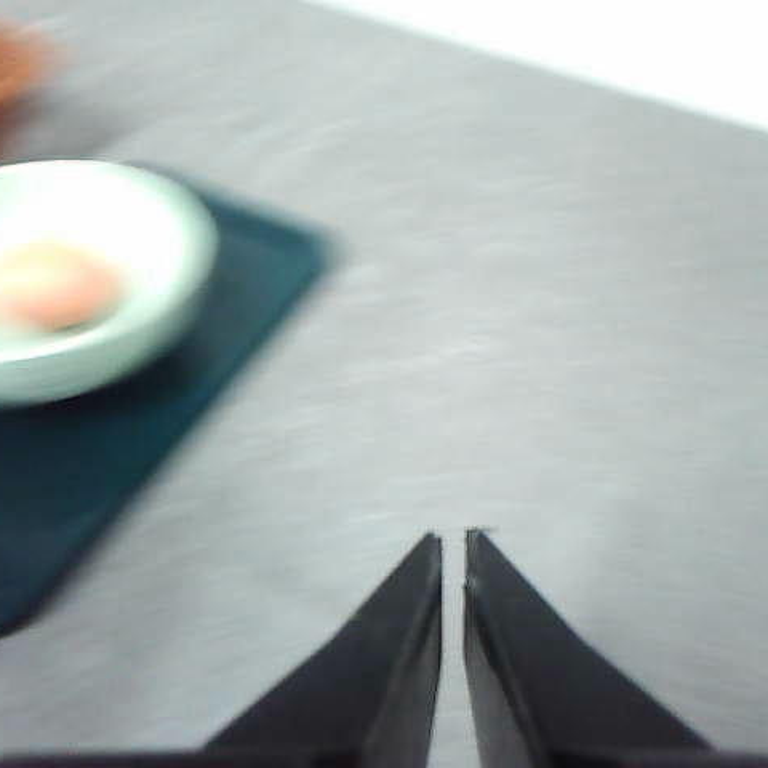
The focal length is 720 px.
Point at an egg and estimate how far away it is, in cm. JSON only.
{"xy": [52, 287], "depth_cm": 35.6}
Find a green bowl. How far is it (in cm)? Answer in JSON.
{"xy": [135, 216], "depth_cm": 34.9}
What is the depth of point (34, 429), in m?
0.323
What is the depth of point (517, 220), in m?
0.496
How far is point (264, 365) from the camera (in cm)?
37.2
